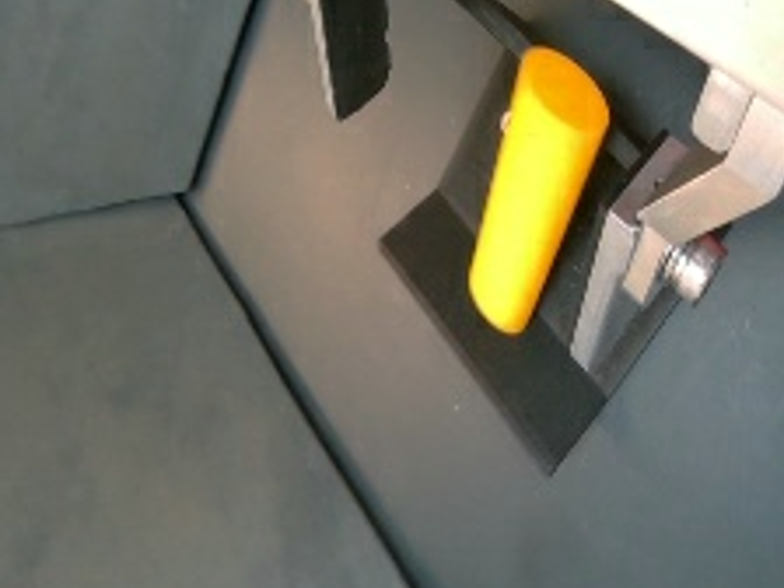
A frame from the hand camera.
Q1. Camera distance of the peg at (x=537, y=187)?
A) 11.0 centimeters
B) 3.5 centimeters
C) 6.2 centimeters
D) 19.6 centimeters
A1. D

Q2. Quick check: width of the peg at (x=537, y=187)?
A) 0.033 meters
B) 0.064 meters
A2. A

